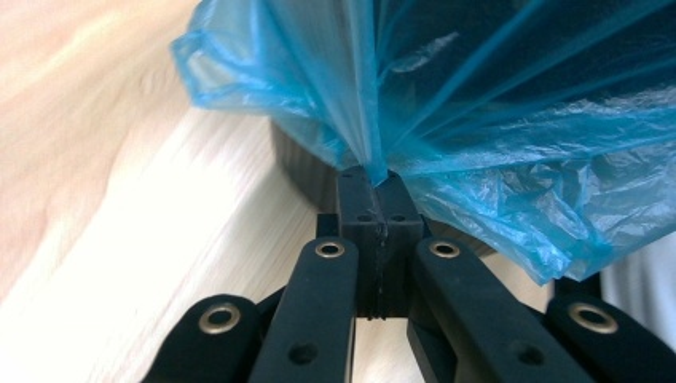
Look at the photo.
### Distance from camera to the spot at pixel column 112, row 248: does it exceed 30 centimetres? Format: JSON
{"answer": false}

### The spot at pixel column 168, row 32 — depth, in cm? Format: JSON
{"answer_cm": 26.9}

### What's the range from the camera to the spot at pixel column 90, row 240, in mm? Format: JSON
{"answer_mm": 168}

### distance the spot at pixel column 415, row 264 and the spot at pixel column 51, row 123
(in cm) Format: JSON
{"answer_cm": 22.9}

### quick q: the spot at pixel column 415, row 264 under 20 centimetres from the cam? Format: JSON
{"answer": true}

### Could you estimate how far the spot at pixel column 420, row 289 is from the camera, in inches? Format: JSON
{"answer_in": 2.9}

